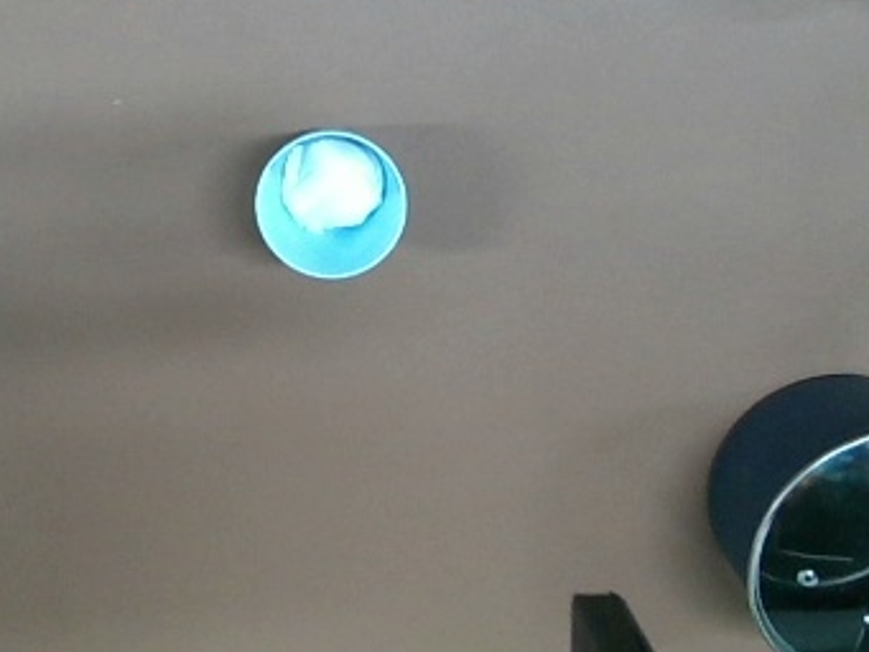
Are you pointing at the light-blue cup at pixel [340, 253] closely enough that the miss is under 7 mm? Return JSON.
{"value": false}
What depth would a depth sensor at the camera report for the light-blue cup at pixel [340, 253]? Give it in mm. Return JSON.
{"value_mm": 538}
